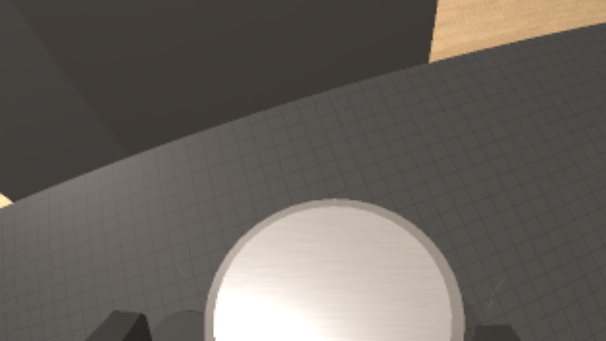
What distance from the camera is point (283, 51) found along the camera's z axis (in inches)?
28.85

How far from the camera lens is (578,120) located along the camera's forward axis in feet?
0.847

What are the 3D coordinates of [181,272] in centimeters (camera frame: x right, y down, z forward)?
(-6.8, 5.6, 24.4)

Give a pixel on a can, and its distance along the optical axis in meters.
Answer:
(333, 326), 0.103 meters

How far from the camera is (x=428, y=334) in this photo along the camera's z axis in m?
0.099

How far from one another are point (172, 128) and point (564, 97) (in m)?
0.684

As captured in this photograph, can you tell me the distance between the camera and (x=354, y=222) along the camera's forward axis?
0.378 feet

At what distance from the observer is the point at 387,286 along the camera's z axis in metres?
0.106

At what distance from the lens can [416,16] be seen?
741 mm

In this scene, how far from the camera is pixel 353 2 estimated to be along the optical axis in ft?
2.235

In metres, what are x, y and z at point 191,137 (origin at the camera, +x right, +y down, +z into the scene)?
(-0.072, -0.021, 0.286)

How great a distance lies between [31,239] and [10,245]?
0.065 feet

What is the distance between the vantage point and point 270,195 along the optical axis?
0.260 m
